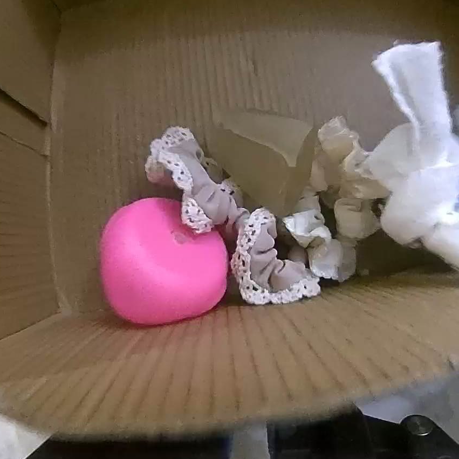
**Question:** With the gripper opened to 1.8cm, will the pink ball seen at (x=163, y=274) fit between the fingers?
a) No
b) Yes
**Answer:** a

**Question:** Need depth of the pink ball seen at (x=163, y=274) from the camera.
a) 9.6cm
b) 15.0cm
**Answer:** a

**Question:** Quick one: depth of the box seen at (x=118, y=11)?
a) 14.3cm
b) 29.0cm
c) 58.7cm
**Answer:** a

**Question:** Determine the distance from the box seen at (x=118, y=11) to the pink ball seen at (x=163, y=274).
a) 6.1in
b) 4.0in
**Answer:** a

